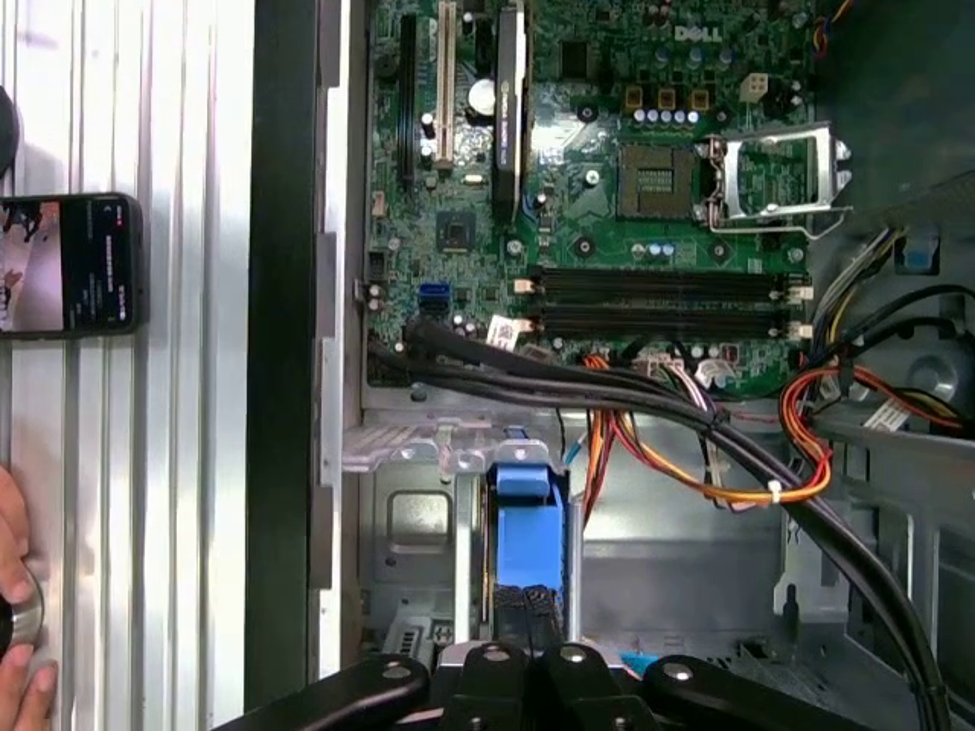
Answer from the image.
Question: If you tore the picture into two strips with a vertical tear separating the chip located at (655, 181) from the phone, which strip would the chip located at (655, 181) be on, the left or right strip?
A) left
B) right
Answer: B) right

Question: If you sort the chip located at (655, 181) and the phone by x ascending, which is at index 0, the phone or the chip located at (655, 181)?
A) the chip
B) the phone
Answer: B) the phone

